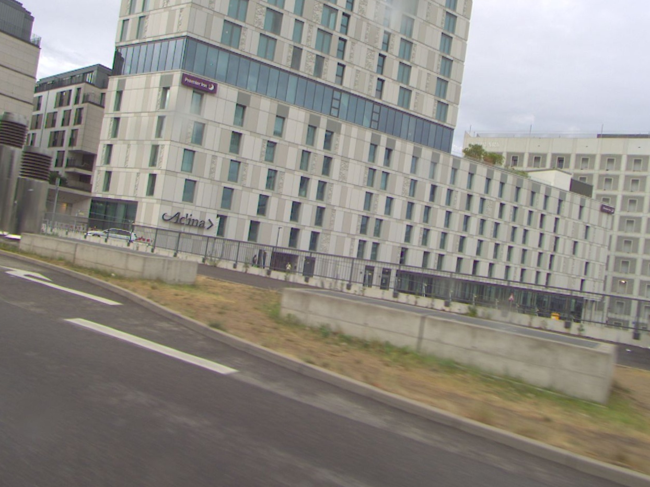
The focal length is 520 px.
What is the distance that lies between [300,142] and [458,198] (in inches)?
984

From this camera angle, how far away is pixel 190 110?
173 feet

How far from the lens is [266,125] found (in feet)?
185

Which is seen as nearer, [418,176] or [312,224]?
[312,224]

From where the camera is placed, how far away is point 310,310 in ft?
31.8

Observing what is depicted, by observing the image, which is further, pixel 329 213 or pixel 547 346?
pixel 329 213

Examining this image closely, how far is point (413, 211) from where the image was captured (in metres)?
67.0

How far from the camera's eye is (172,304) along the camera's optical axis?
938 centimetres

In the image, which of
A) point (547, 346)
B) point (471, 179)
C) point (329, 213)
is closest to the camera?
point (547, 346)

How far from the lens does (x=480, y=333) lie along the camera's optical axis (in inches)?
313

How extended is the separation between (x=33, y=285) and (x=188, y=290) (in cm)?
334

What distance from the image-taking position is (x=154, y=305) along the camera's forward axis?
8.86 meters

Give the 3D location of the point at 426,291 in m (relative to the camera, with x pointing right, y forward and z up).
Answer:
(3.78, 19.03, -1.70)

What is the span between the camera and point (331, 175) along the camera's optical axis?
60.7 metres

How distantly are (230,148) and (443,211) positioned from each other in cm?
3035

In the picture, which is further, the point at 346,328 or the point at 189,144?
the point at 189,144

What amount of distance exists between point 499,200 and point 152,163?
48.2 meters

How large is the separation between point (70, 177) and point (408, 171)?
160 feet

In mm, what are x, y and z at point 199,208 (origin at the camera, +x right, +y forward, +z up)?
(-12833, 53285, 3506)

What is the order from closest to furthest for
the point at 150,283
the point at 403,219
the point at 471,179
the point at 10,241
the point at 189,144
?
1. the point at 150,283
2. the point at 10,241
3. the point at 189,144
4. the point at 403,219
5. the point at 471,179

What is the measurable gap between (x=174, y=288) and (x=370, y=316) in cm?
501

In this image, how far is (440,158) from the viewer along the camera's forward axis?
6876 centimetres

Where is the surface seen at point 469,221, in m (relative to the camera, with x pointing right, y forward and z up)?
(20.34, 72.12, 3.02)
